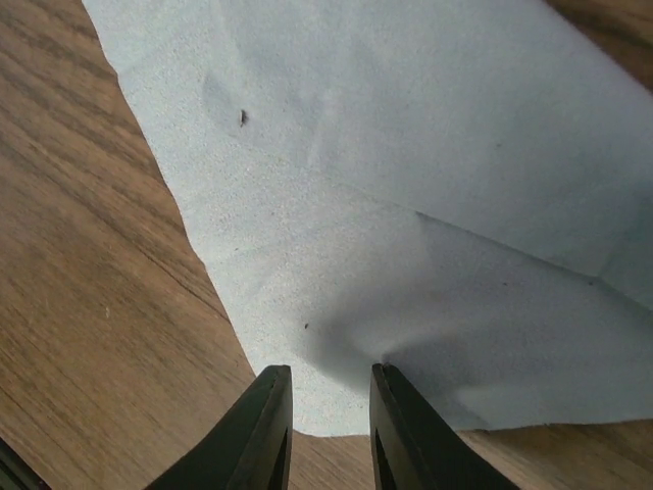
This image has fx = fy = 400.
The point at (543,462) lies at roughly 85 mm from the camera.
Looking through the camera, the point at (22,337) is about 175 mm away.
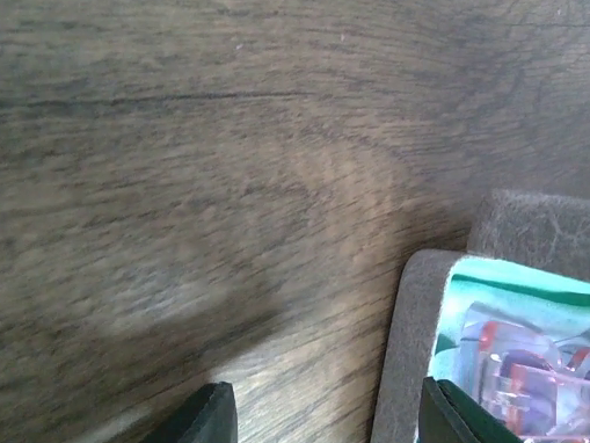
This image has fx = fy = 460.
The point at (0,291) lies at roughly 73 mm from the camera.
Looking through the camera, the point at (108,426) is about 84 mm away.
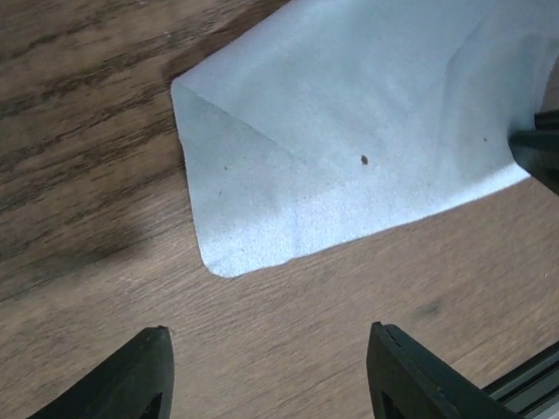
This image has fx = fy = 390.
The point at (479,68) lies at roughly 130 mm from the camera.
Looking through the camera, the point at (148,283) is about 118 mm away.
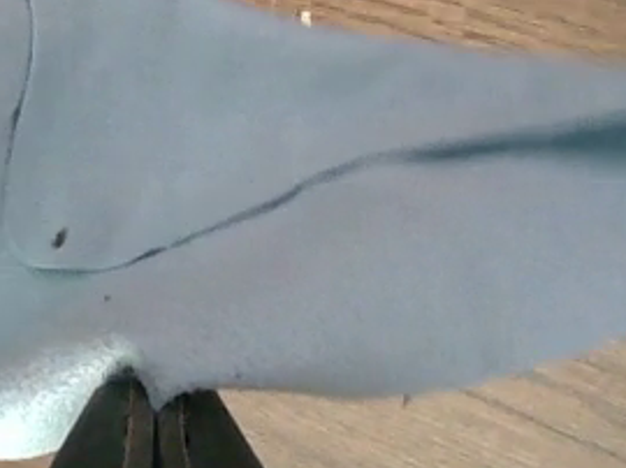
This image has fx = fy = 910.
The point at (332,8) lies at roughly 250 mm from the camera.
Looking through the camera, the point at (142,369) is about 94 mm away.
